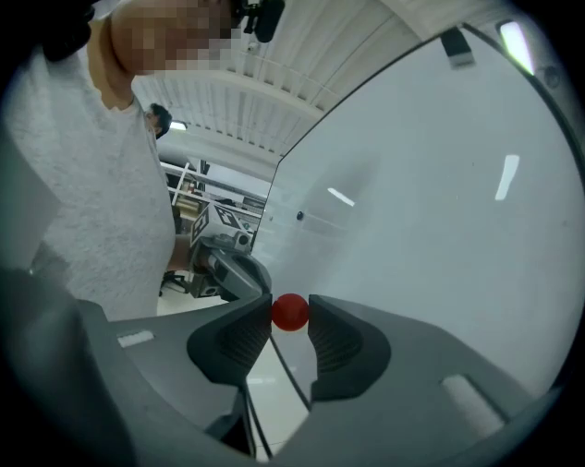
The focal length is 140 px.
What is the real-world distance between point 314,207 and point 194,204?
280.7cm

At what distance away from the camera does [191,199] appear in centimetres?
233.9

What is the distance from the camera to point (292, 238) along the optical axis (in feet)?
1.549

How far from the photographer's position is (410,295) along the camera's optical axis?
0.457ft

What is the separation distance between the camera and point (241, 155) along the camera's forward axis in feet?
9.902

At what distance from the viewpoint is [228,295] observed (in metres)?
0.209

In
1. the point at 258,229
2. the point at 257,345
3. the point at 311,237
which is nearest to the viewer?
the point at 257,345

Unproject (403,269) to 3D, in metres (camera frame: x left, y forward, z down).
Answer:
(-0.152, 0.159, 0.050)

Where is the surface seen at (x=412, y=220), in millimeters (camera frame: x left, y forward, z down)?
(-172, 163, -19)

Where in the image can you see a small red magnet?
(291, 313)

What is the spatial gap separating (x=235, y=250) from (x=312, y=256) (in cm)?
19.1

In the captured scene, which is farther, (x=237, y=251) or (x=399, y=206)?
(x=237, y=251)

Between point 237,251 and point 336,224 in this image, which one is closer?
point 237,251

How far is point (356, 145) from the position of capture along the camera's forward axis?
306 mm

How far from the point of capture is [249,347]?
7.1 cm

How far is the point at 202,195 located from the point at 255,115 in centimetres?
187.8

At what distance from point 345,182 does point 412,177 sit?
0.160 meters

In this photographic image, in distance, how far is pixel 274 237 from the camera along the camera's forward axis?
620mm
